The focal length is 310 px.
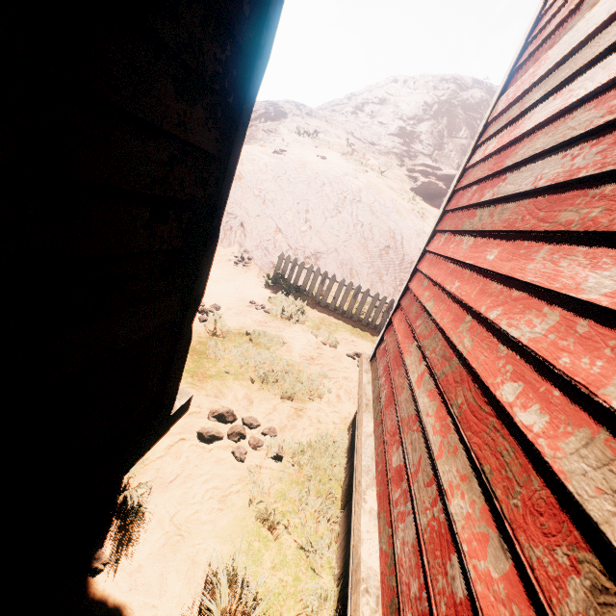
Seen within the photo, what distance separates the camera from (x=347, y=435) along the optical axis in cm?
385

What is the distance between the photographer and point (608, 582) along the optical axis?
60cm

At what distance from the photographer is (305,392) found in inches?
174

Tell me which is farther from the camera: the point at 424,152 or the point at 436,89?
the point at 436,89

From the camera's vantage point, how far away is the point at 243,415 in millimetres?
3646

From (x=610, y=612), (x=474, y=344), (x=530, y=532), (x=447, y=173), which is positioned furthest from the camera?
(x=447, y=173)

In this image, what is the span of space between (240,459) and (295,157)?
1536cm

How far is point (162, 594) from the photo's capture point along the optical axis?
1921 millimetres

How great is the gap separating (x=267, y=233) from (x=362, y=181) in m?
7.14

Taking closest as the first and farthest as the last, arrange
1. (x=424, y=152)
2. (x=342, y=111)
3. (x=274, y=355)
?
1. (x=274, y=355)
2. (x=424, y=152)
3. (x=342, y=111)

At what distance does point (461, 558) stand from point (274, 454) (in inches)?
91.9

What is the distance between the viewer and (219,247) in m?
9.76

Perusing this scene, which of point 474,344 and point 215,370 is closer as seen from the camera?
point 474,344

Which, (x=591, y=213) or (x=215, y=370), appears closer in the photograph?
(x=591, y=213)

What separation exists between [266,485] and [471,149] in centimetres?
383

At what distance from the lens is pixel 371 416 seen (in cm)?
266

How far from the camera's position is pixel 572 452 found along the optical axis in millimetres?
771

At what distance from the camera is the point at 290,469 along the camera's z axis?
303 cm

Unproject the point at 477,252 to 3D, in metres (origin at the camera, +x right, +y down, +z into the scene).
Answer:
(1.04, -0.34, 1.89)

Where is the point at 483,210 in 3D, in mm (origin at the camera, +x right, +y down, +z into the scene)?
(1211, -673, 2123)

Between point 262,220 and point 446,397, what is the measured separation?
34.7 ft

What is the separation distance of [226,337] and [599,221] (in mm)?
4765

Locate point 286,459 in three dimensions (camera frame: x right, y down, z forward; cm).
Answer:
(-22, 154, 314)
